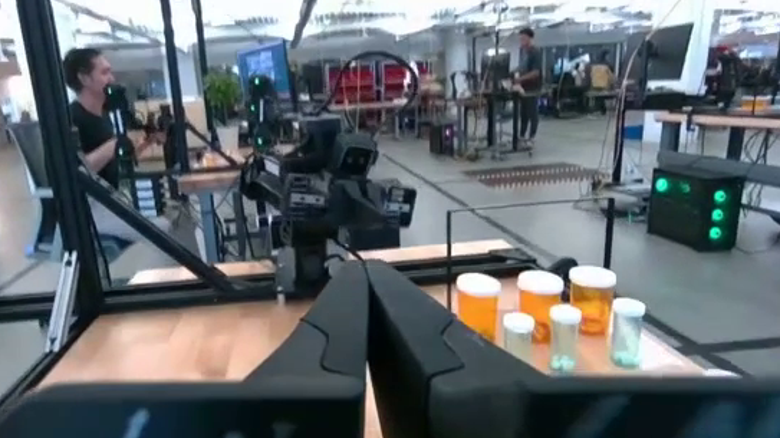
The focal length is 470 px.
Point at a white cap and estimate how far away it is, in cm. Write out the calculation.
Position in the image: (537, 282)
Opposite edges: (517, 282), (563, 282)
Size in the image = 563 - 517 = 46 px
True size ~ 5.1 cm
Distance = focal length * true size / size in the image = 470 * 5.1 / 46 = 52.1 cm
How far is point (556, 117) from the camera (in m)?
5.131
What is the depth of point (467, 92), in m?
4.890
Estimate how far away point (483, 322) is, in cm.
49.9
